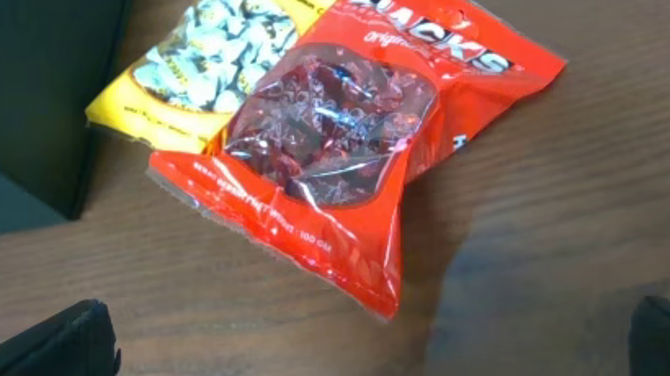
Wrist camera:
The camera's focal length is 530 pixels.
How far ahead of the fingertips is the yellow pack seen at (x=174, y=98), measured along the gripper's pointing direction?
16.9 cm
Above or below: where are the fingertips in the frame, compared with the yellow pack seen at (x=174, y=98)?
below
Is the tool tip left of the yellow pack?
no
